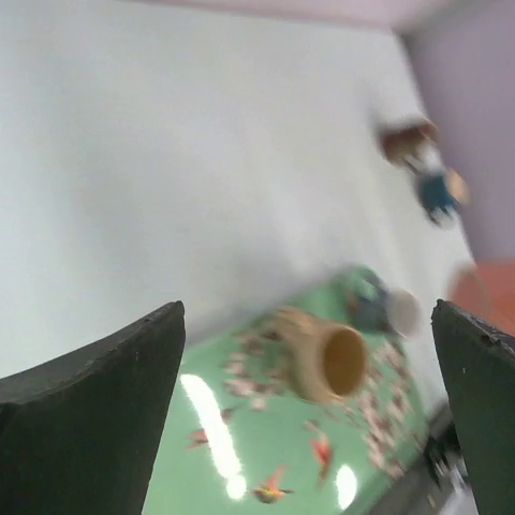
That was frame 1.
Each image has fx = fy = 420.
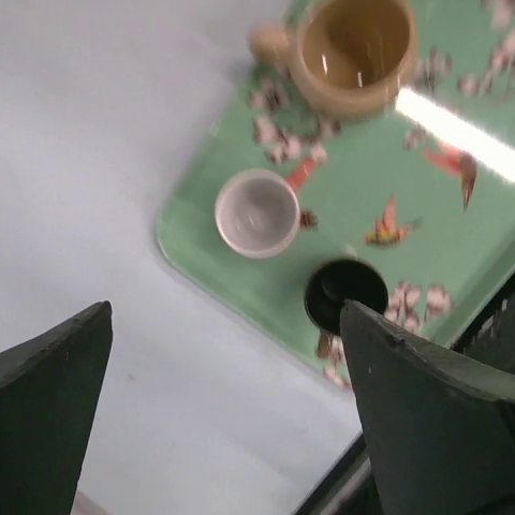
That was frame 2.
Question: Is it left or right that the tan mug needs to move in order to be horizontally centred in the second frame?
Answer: Left.

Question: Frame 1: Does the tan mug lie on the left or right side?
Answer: Right.

